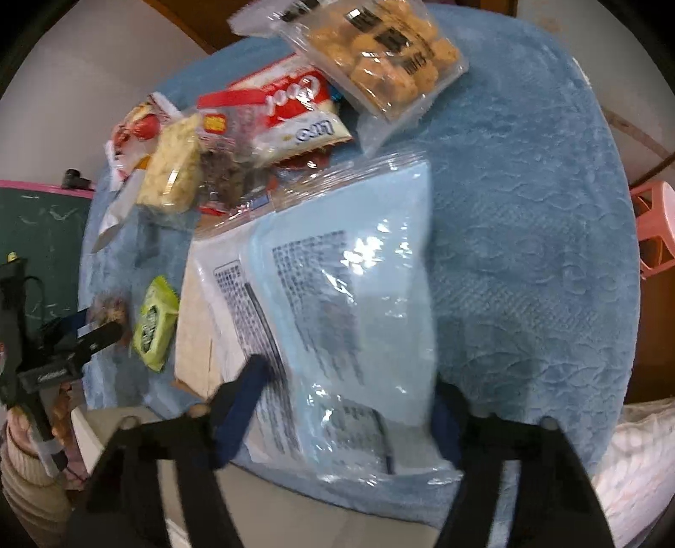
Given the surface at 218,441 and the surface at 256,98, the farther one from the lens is the surface at 256,98.
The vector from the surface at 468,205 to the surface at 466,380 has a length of 87 mm.
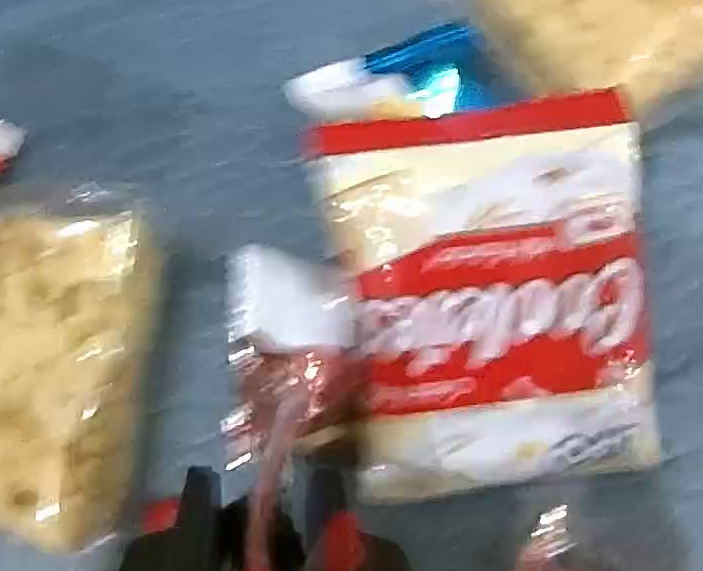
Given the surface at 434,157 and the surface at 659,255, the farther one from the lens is the surface at 659,255.
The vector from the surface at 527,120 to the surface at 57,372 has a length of 120 mm.
